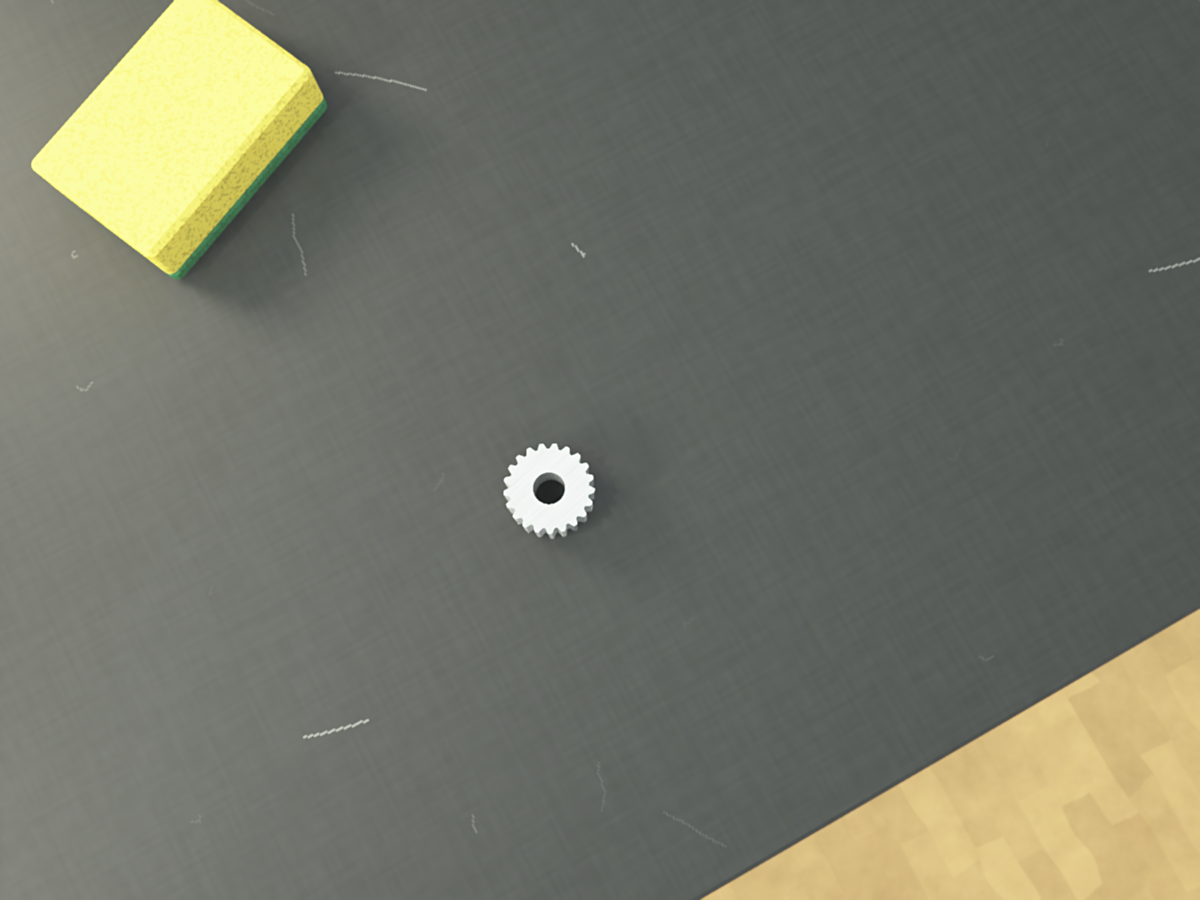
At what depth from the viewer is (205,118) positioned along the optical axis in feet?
1.31

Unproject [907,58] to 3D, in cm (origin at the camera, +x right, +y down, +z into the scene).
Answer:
(11.8, -15.0, 43.4)

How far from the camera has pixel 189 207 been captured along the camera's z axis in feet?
1.29

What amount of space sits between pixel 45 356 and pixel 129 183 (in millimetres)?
73

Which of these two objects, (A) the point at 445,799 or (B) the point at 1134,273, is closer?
(A) the point at 445,799

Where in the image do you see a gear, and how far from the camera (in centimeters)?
(542, 472), 38.8 centimeters

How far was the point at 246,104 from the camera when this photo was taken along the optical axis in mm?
400

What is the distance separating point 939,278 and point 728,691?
170mm

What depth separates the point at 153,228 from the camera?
0.39m

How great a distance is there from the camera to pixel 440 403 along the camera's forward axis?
412mm

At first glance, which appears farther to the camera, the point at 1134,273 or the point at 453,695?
the point at 1134,273

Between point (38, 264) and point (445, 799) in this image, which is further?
point (38, 264)

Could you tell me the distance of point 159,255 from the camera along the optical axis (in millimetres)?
394

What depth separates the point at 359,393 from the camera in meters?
0.41

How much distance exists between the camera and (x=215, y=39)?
403mm

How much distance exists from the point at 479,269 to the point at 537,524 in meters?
0.10

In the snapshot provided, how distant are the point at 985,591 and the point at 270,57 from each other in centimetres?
31.7

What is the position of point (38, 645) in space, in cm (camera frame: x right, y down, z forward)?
(-19.7, 6.9, 39.7)
